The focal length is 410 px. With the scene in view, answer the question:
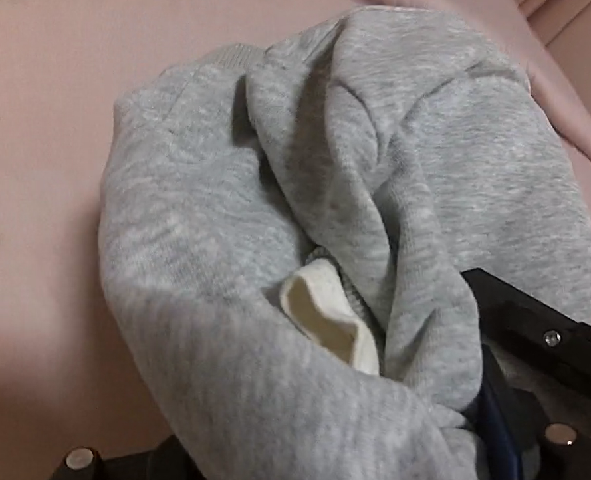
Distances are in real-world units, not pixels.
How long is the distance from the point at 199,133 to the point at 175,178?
0.024 metres

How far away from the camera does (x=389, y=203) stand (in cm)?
11.8

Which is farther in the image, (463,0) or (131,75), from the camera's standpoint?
(463,0)

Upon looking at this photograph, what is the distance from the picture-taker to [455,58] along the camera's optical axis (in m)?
0.138

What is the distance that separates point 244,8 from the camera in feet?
1.226

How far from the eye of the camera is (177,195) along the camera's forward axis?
0.110m

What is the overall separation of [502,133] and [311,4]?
410 millimetres

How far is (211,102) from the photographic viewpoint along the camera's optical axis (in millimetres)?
138

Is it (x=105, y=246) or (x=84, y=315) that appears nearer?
(x=105, y=246)

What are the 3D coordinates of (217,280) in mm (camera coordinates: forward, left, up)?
(94, 18, -9)

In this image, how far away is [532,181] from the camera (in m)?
0.128

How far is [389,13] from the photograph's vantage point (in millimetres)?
151

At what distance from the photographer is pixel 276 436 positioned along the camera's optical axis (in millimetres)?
68

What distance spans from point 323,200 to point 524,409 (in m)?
0.080

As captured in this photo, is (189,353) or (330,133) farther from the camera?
(330,133)

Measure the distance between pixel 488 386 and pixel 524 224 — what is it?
0.066 meters

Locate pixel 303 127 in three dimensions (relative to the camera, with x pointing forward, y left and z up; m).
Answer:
(0.131, -0.002, 0.037)

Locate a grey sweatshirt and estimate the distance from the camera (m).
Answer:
(328, 243), 0.119 m
